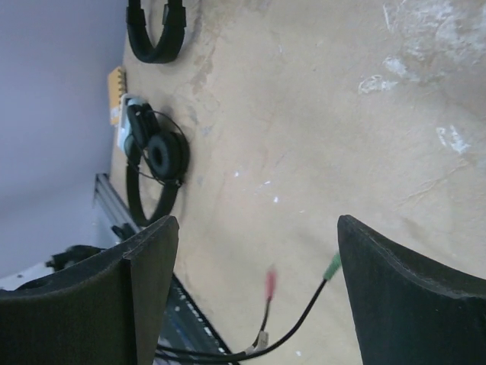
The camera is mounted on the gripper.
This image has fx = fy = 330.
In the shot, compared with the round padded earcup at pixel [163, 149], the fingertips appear lower.
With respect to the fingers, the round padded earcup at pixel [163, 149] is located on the left.
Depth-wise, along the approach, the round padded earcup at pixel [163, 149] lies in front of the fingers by 25cm.
